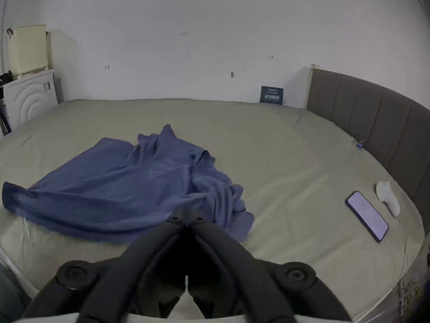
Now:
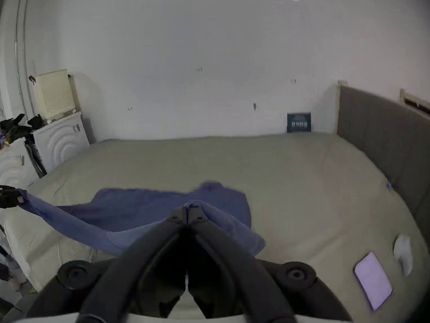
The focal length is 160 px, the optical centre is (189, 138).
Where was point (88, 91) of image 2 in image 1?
[64, 48]
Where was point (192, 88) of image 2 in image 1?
[173, 51]
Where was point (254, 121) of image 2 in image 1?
[230, 89]
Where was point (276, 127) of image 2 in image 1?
[251, 96]
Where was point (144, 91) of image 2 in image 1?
[125, 50]
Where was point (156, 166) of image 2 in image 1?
[133, 116]
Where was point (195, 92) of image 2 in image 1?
[176, 55]
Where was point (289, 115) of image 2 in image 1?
[263, 87]
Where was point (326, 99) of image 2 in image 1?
[299, 79]
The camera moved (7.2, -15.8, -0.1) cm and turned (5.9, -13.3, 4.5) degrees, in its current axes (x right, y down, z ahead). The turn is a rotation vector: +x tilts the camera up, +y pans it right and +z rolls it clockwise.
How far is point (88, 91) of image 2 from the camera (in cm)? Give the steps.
Same point in image 1: (64, 48)
Lens distortion: too large to triangulate
Depth ~ 140.2 cm
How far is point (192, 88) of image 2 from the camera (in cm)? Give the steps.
Same point in image 1: (173, 51)
Lens distortion: too large to triangulate
Depth ~ 107.4 cm
